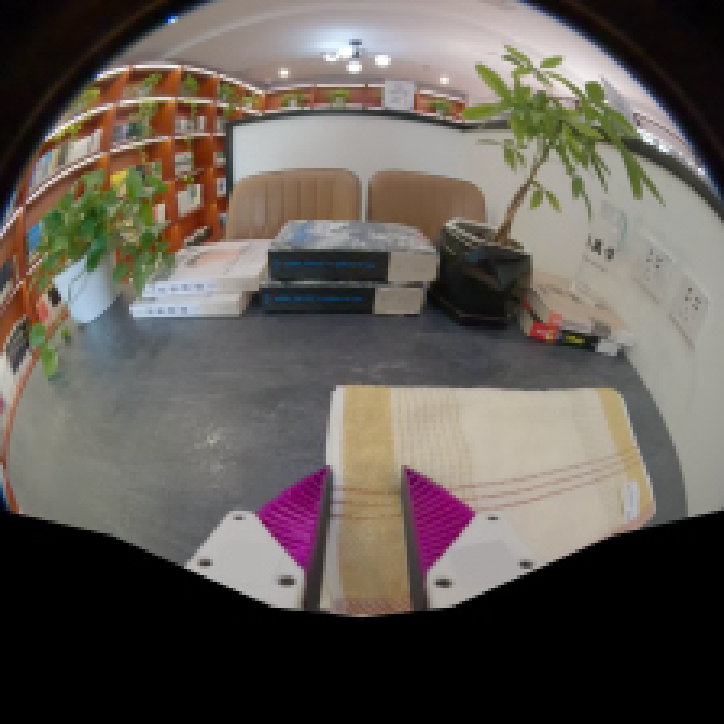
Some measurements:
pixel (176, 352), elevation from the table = 0.000 metres.
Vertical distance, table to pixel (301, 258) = 0.074 metres.
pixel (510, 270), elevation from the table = 0.089 metres.
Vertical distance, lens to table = 0.200 metres.
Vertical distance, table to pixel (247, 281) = 0.043 metres.
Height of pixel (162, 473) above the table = 0.000 metres.
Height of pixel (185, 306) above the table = 0.017 metres.
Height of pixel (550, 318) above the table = 0.040 metres.
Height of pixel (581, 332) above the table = 0.029 metres.
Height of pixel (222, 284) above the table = 0.042 metres.
